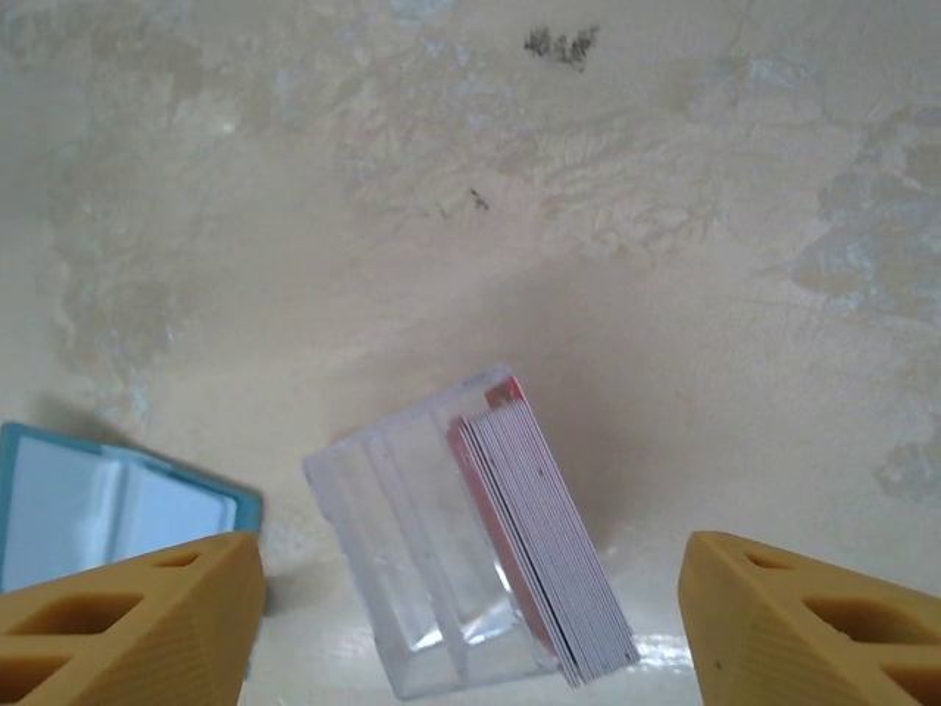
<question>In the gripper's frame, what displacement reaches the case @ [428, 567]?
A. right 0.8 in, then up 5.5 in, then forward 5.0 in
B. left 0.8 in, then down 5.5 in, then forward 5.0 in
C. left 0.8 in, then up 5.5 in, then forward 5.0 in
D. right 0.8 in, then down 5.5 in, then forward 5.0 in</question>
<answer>B.</answer>
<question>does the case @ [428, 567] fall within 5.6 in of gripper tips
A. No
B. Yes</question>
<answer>A.</answer>
